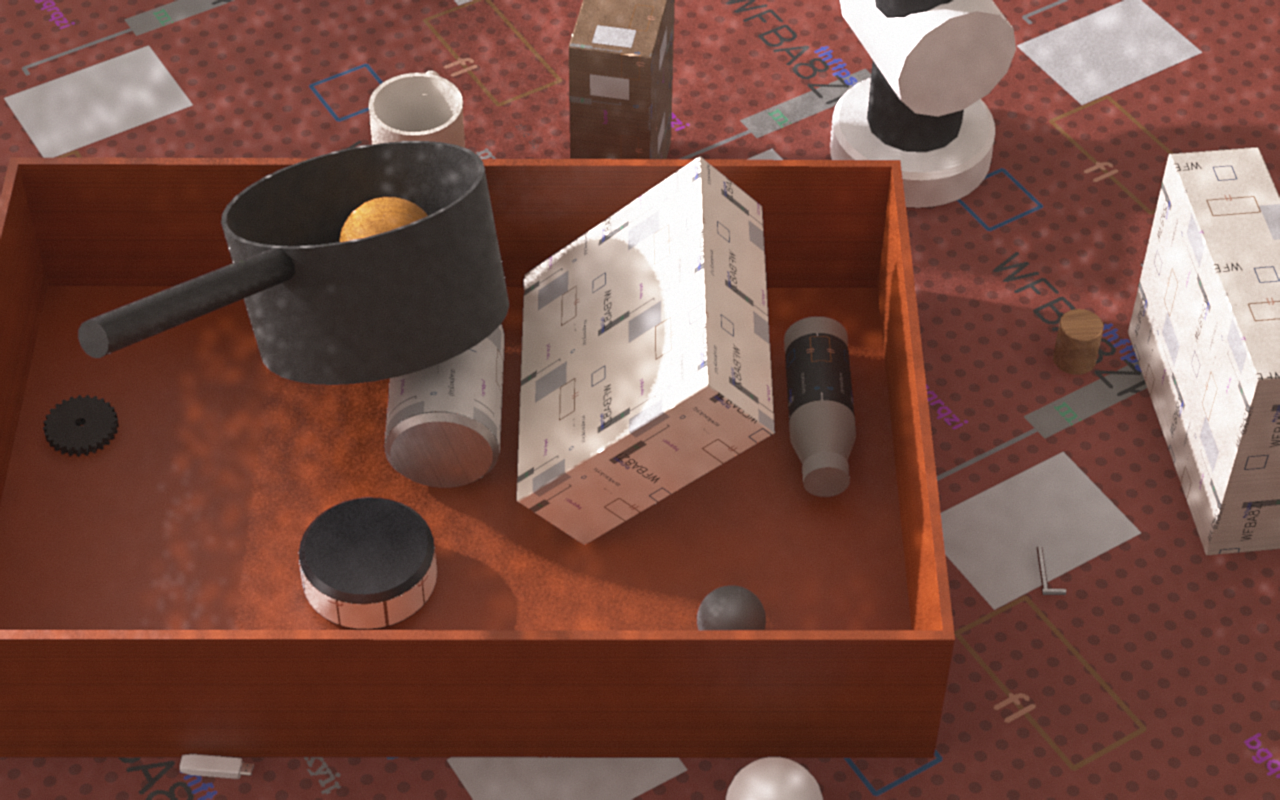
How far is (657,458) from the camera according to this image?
4.977 ft

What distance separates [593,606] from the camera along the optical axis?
5.082 ft

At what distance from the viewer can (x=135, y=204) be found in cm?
167.4

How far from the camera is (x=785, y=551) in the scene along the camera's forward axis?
1.58 metres

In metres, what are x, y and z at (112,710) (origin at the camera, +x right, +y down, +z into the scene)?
(-0.309, 0.182, 1.437)

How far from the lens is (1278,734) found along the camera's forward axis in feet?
4.90

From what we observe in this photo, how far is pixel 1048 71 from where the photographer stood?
1903mm

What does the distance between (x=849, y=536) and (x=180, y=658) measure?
445 millimetres

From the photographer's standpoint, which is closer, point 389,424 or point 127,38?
point 389,424

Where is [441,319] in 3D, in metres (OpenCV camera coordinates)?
(-0.123, -0.050, 1.523)

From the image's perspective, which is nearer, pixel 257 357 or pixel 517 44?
pixel 257 357

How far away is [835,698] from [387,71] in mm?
702

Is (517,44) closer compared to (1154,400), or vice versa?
(1154,400)

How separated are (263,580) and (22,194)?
1.067 feet

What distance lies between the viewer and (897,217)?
161.9 cm

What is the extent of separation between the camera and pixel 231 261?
171.6 centimetres

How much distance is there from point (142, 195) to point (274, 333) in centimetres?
19.7
